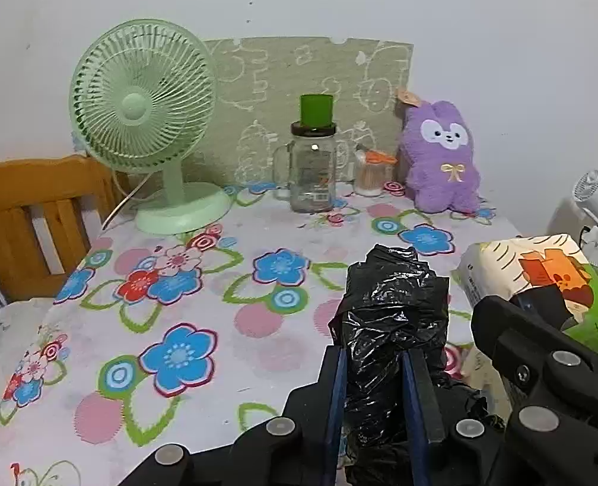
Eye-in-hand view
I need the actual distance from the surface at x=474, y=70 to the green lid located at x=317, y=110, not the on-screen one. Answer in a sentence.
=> The straight-line distance between the surface at x=474, y=70 and the green lid located at x=317, y=110 is 0.351 m.
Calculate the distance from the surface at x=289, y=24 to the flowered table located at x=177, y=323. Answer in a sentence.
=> Measured in 3D, the distance from the surface at x=289, y=24 to the flowered table located at x=177, y=323 is 0.518 m.
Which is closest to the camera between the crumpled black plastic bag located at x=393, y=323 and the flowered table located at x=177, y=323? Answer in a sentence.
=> Weighing the crumpled black plastic bag located at x=393, y=323 against the flowered table located at x=177, y=323 for camera distance, the nearer is the crumpled black plastic bag.
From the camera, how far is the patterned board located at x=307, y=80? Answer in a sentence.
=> In this image, the depth of the patterned board located at x=307, y=80 is roughly 0.622 m.
